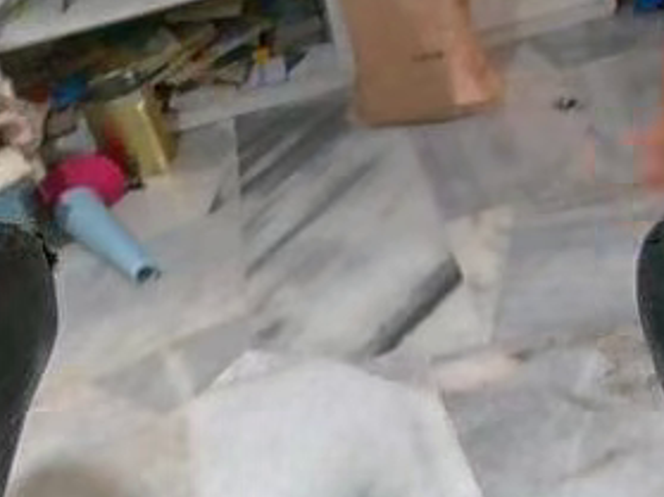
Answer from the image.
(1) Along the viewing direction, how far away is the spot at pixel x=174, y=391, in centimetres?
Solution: Roughly 131.1 centimetres.
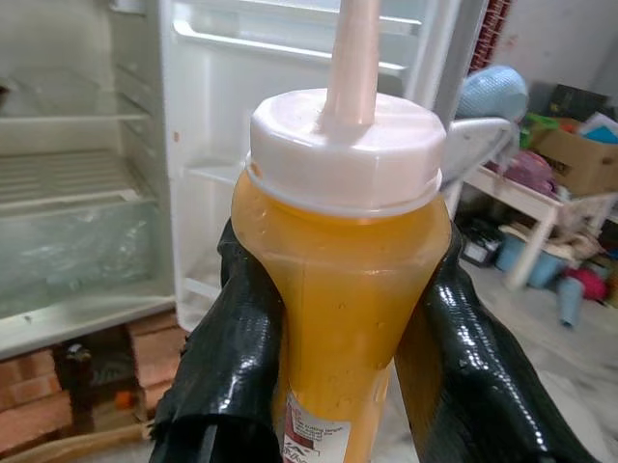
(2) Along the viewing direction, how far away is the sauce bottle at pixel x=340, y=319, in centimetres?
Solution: Roughly 7.0 centimetres.
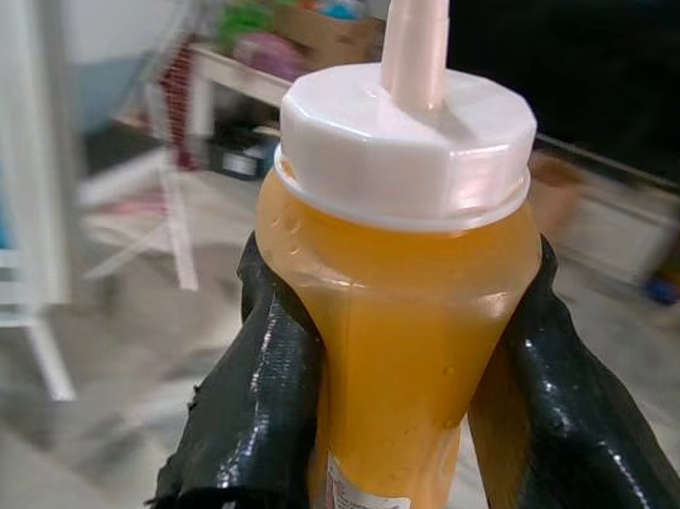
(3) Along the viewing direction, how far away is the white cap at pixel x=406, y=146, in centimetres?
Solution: Roughly 5.6 centimetres.
